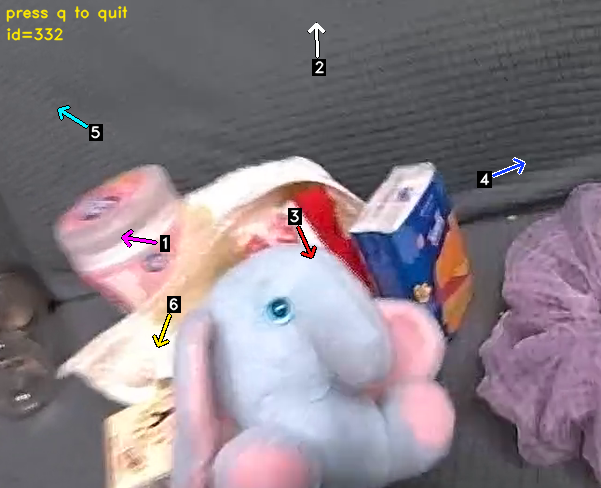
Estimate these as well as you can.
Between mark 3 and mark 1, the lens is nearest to mark 3.
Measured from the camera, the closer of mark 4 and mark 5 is mark 4.
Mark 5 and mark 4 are 28.4 cm apart.
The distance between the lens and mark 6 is 26.0 cm.
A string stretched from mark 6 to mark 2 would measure 17.8 cm.
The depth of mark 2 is 28.2 cm.
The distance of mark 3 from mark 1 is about 11.4 cm.
